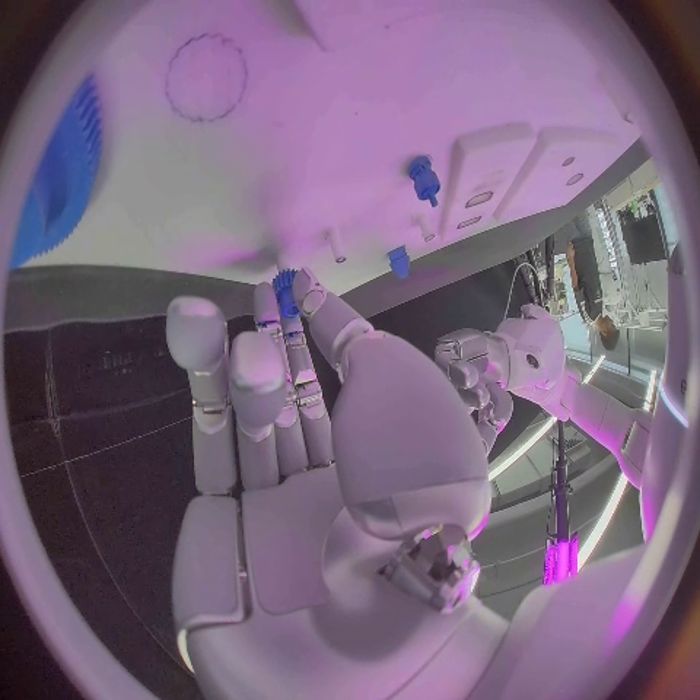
The range from the camera to the point at [264, 140] is 5.3 cm.
In the real scene, the point at [292, 191] and the point at [486, 169] are separated by 11.7 cm, point to point.
The point at [212, 161] appears at a camera distance of 5.0 cm.
Out of the point at [489, 239] and the point at [334, 149], closest to the camera is the point at [334, 149].
The camera sees the point at [292, 191] at a depth of 8.3 cm.
Measured from the camera, the point at [206, 196] is 6.2 cm away.
The point at [486, 169] sits 8.4 cm from the camera.
As the crow flies, the point at [334, 149] to the point at [489, 239] is 29.9 cm.
